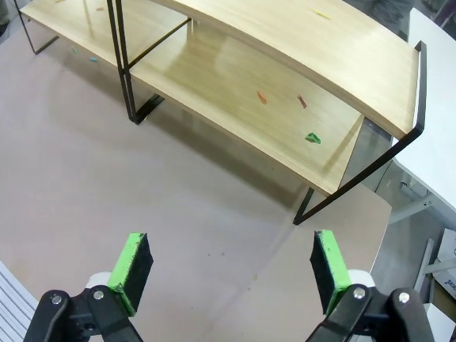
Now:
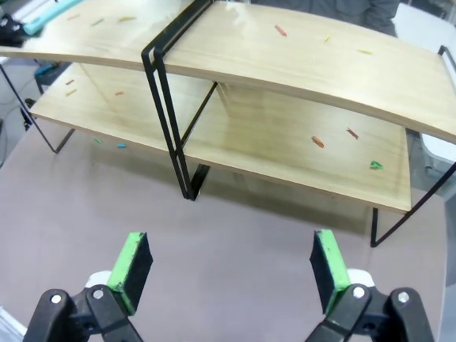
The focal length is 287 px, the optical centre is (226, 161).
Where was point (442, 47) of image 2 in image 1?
[420, 42]
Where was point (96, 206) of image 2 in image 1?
[52, 108]
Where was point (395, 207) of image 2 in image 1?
[317, 185]
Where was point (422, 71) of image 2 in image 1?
[381, 52]
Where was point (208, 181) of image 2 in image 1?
[158, 111]
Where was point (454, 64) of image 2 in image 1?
[424, 61]
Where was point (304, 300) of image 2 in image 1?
[206, 250]
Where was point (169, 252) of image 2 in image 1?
[98, 165]
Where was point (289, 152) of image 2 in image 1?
[228, 97]
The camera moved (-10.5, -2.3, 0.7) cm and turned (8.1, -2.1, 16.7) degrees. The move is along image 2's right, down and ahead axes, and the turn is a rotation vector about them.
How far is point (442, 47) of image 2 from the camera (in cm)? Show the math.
Match in image 1: (420, 42)
Lens distortion: too large to triangulate
Depth by eye ≈ 34.5 cm
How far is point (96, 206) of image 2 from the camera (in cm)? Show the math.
Match in image 1: (52, 108)
Lens distortion: too large to triangulate
Depth by eye ≈ 59.7 cm
